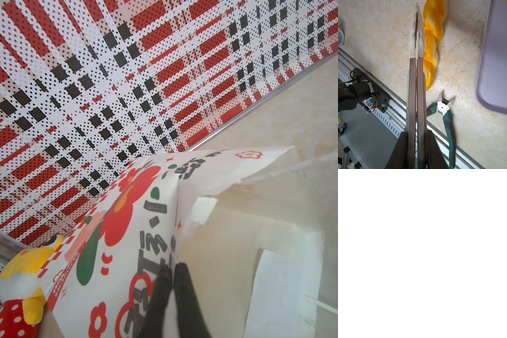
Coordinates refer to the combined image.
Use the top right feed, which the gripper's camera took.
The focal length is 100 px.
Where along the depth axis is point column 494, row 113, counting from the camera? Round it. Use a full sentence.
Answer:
The image puts point column 494, row 113 at a depth of 21 centimetres.
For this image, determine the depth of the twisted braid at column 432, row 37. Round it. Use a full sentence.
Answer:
The twisted braid at column 432, row 37 appears at a camera distance of 20 centimetres.
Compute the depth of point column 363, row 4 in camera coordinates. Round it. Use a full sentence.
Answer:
Point column 363, row 4 has a depth from the camera of 30 centimetres.
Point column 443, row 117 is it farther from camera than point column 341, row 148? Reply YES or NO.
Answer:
NO
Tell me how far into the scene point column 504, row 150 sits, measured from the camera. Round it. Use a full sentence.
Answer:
Measured from the camera, point column 504, row 150 is 22 centimetres away.
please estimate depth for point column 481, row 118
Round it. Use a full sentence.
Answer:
The z-distance from the camera to point column 481, row 118 is 23 centimetres.
